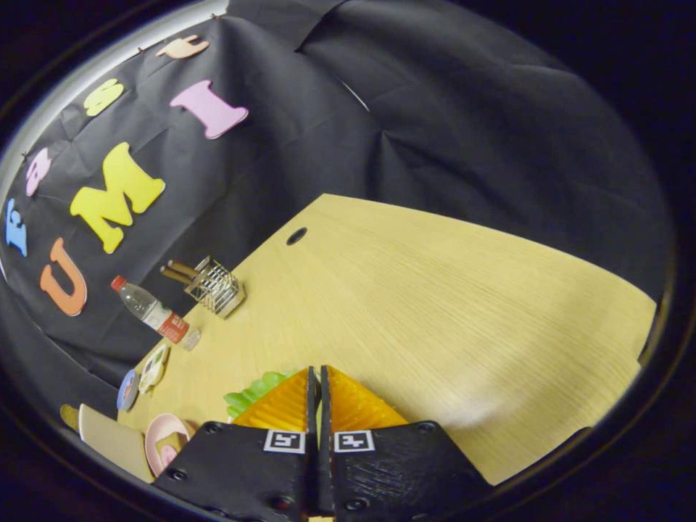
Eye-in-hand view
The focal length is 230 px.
Query: 200 cm — is the surface at (335, 167) closer than that to the camera?
A. Yes
B. No
Result: A. Yes
Query: Estimate the real-world distance between the surface at (335, 167) and the surface at (266, 106).
A. 37.2 cm
B. 62.2 cm
Result: A. 37.2 cm
Query: What's the depth of the surface at (182, 393) in this frame?
A. 59.0 cm
B. 123.1 cm
C. 28.3 cm
Result: C. 28.3 cm
Query: What's the distance from my viewpoint to the surface at (423, 384)?
A. 3.8 cm
B. 2.0 cm
C. 14.3 cm
D. 7.4 cm
Result: C. 14.3 cm
